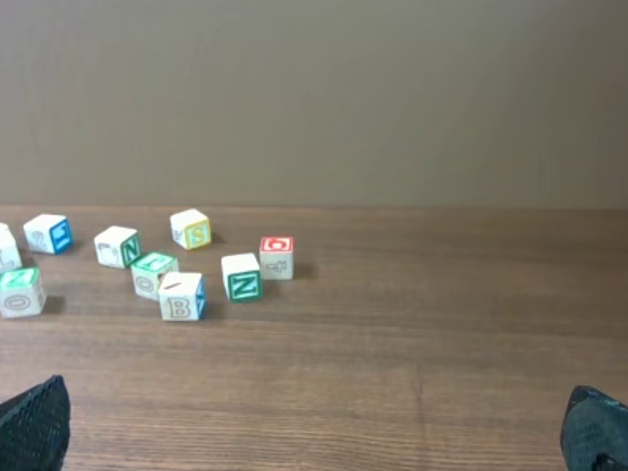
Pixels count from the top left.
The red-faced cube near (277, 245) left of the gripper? yes
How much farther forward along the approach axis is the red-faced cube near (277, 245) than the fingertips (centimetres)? about 35.7 centimetres
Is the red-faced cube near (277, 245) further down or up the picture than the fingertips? up
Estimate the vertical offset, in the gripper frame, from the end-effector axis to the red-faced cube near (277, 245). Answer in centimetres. down: 14.8 centimetres
